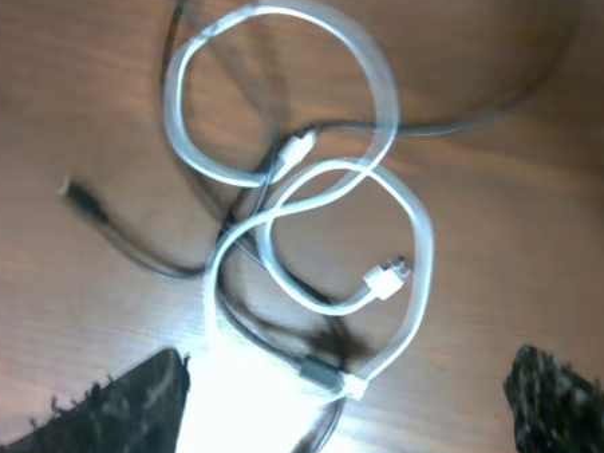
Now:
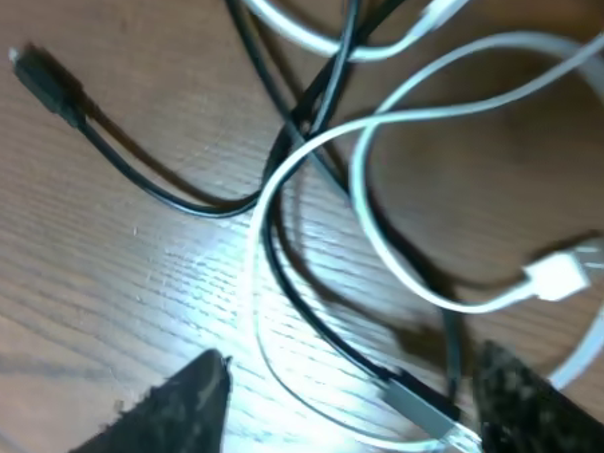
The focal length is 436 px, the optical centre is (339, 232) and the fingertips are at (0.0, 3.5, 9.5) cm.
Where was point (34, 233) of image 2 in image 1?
[63, 320]
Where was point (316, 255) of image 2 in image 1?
[254, 301]
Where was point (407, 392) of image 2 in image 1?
[313, 368]
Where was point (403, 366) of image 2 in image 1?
[310, 354]
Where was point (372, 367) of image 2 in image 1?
[292, 358]
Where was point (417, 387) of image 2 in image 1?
[318, 363]
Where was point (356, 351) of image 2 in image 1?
[281, 350]
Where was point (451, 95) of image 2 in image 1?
[309, 197]
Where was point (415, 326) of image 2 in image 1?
[316, 333]
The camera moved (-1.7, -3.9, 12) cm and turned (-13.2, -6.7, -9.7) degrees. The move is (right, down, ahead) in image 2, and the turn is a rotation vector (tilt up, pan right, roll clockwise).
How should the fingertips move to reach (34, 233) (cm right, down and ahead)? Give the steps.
In image 1: (63, 320)
Lens distortion: small
Corrected for the turn = (63, 320) rotated by (13.2, 6.7, 9.7) degrees = (130, 176)
Disparity in x = 130 - 34 = 96 px
Pixels from centre = 130 - 339 = -209 px
Depth = (focal length * move right - pixels from centre * move ahead) / disparity = (436 * (-1.7) - (-209) * 12) / 96 = (-741.2 - (-2508)) / 96 = 1766.8 / 96 = 18.4 cm
Right of the camera ≈ -13.1 cm
Down from the camera ≈ 0.1 cm
Offset = (right, down, depth) - fingertips = (-13.1, 0.1, 18.4) - (0.0, 3.5, 9.5) = (-13.1, -3.4, 8.9) cm
Is that point where the fingertips would close? no
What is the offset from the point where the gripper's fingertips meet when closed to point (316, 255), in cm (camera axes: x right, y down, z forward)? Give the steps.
In image 1: (254, 301)
Lens distortion: small
Corrected for the turn = (254, 301) rotated by (13.2, 6.7, 9.7) degrees = (305, 189)
Disparity in y = 189 - 255 = -66 px
Pixels from centre = 189 - 232 = -43 px
Depth = (focal length * move down - pixels from centre * move ahead) / disparity = (436 * (-3.9) - (-43) * 12) / (-66) = (-1700.4 - (-516)) / (-66) = -1184.4 / (-66) = 17.9 cm
Right of the camera = (x - centre x) * depth / focal length = (316 - 339) * 17.9 / 436 = -0.9 cm
Down from the camera = (y - centre y) * depth / focal length = (255 - 232) * 17.9 / 436 = 0.9 cm
Offset = (right, down, depth) - fingertips = (-0.9, 0.9, 17.9) - (0.0, 3.5, 9.5) = (-0.9, -2.6, 8.4) cm
Is that point where the fingertips would close? no
